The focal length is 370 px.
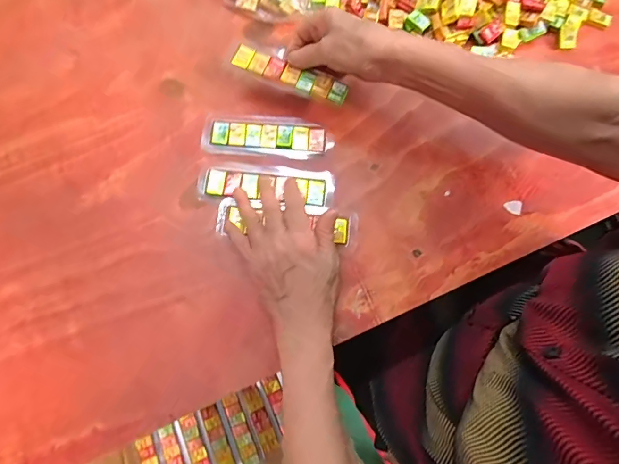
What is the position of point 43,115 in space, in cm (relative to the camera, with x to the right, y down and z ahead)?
(-29.3, -12.8, 40.5)

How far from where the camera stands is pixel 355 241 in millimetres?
378

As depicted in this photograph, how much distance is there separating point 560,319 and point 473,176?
171 mm

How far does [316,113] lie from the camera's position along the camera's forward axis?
0.407 meters

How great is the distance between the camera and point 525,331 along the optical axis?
304 millimetres

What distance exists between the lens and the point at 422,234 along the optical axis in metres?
0.389

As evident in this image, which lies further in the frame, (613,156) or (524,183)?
(524,183)

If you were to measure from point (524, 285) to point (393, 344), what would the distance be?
0.168 m

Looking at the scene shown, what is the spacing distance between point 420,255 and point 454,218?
0.058 meters

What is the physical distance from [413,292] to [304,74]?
245mm

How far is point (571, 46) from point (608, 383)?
1.299 feet

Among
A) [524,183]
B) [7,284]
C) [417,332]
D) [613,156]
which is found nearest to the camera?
[613,156]

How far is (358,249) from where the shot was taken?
37.8 cm

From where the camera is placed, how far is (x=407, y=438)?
1.415ft

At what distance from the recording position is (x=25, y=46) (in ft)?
1.411

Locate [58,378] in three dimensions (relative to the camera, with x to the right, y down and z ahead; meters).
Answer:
(-0.229, 0.133, 0.335)

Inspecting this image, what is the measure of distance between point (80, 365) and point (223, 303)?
140mm

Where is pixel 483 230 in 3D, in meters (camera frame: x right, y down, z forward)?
(0.180, -0.002, 0.393)

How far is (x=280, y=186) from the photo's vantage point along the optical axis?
385 mm

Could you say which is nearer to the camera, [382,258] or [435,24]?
[382,258]

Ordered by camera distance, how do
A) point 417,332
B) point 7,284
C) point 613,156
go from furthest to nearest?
1. point 417,332
2. point 7,284
3. point 613,156

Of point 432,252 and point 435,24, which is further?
point 435,24

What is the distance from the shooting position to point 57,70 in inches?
16.56
